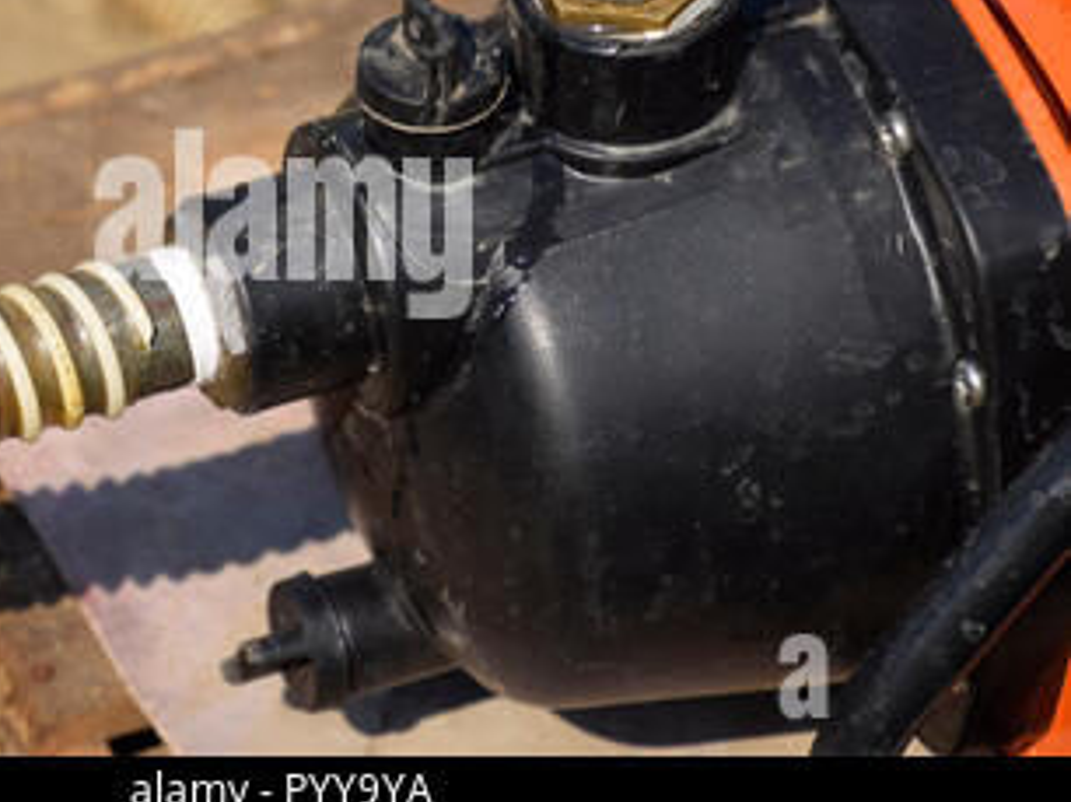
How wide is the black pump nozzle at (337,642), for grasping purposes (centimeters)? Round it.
3 cm.
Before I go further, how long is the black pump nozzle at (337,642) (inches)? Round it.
2 in.
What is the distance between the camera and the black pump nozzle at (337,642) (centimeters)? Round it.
78 cm.
